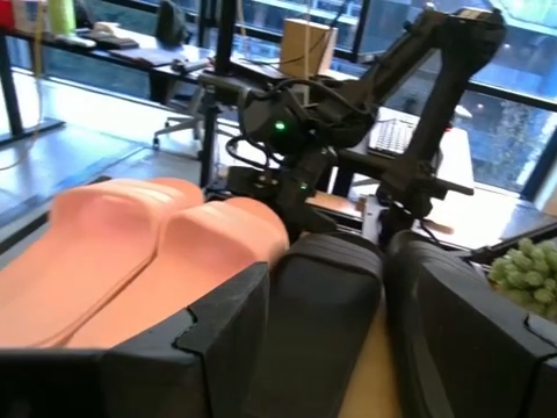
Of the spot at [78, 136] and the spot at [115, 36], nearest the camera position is the spot at [115, 36].
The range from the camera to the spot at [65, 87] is 3.77 m.
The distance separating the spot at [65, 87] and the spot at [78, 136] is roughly 1.10 m.
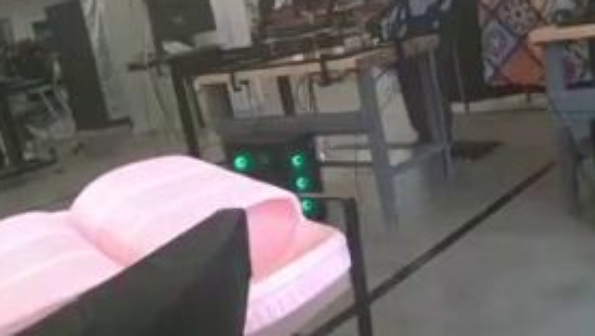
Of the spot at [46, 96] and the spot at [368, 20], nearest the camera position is the spot at [368, 20].
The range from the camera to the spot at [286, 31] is 4.57 m.
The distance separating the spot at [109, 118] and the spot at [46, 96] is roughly 0.49 m.
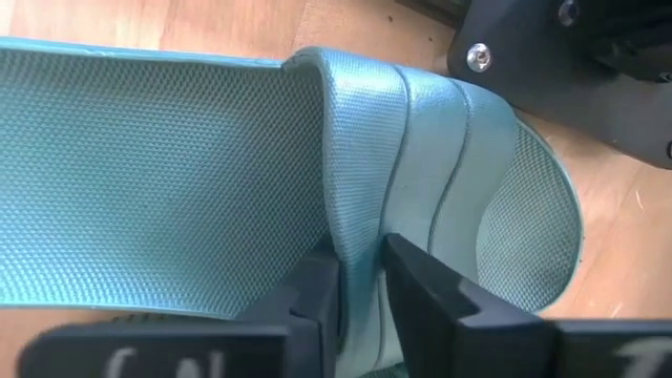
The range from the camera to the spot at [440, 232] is 0.12 m.
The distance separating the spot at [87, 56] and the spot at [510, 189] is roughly 0.15 m.
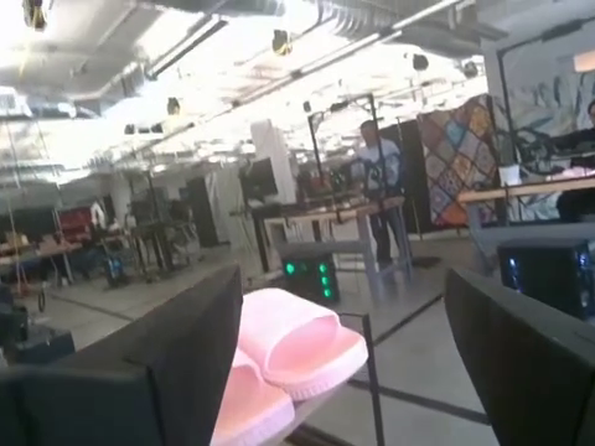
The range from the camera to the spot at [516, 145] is 3.02 m.
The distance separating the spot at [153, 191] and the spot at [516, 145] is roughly 4.43 m.
